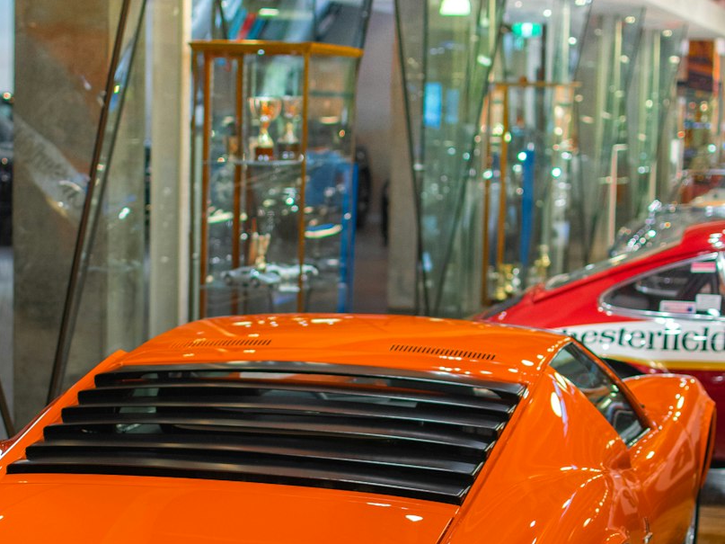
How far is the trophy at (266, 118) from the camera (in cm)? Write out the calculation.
Opposite edges: (264, 97), (264, 161)
Real span: about 38.9 cm
Span in the image = 161 - 97 = 64 px
Focal length: about 1470 px
Distance from the camera = focal length * real span / span in the image = 1470 * 38.9 / 64 = 893.5 cm
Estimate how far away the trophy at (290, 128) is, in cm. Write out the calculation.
Opposite edges: (289, 95), (288, 159)
Real span: about 38.4 cm
Span in the image = sqrt((289 - 288)^2 + (159 - 95)^2) = 64 px
Distance from the camera = focal length * real span / span in the image = 1470 * 38.4 / 64 = 882.0 cm
